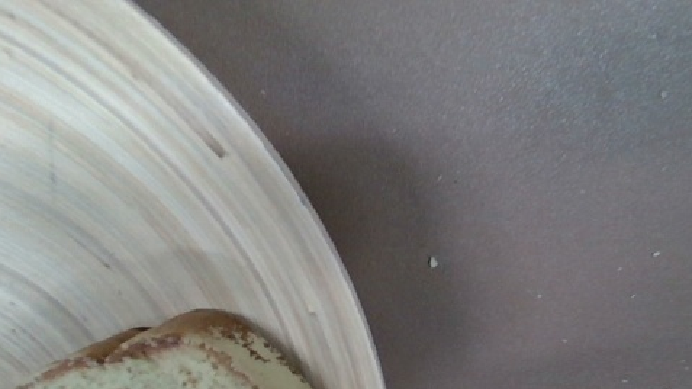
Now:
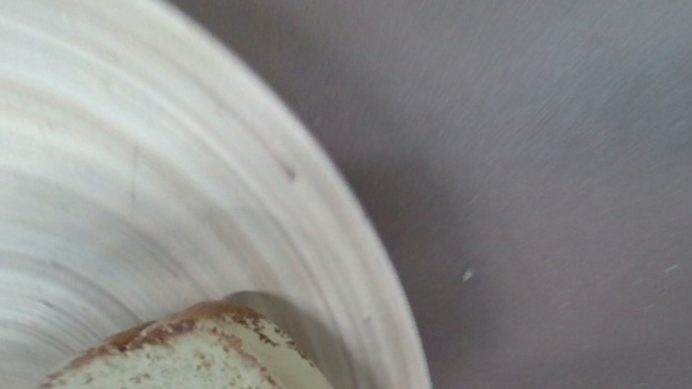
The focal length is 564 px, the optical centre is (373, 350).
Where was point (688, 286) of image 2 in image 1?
[675, 274]
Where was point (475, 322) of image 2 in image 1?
[442, 315]
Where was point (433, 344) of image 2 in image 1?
[397, 339]
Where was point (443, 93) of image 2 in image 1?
[401, 60]
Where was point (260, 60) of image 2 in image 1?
[196, 24]
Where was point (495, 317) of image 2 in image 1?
[464, 308]
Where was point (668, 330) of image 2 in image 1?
[653, 321]
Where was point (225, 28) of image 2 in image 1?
out of view
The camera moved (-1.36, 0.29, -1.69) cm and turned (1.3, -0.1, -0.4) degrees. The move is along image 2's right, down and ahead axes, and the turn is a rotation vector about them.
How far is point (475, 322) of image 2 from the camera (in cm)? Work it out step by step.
Match in image 1: (442, 315)
Lens distortion: small
Corrected for the turn = (442, 315) rotated by (-1.3, 0.1, 0.4) degrees = (443, 328)
Parallax in x = 443 − 475 = -32 px
Pixels from centre = 443 − 373 = 70 px
Depth = (focal length × move right − pixels from centre × move ahead) / parallax = (564 × (-1.36) − 70 × (-1.69)) / (-32) = (-767.04 − (-118.3)) / (-32) = -648.74 / (-32) = 20.3 cm
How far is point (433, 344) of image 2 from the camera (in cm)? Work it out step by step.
Match in image 1: (397, 339)
Lens distortion: small
Corrected for the turn = (397, 339) rotated by (-1.3, 0.1, 0.4) degrees = (398, 352)
Parallax in x = 398 − 433 = -35 px
Pixels from centre = 398 − 373 = 25 px
Depth = (focal length × move right − pixels from centre × move ahead) / parallax = (564 × (-1.36) − 25 × (-1.69)) / (-35) = (-767.04 − (-42.25)) / (-35) = -724.79 / (-35) = 20.7 cm
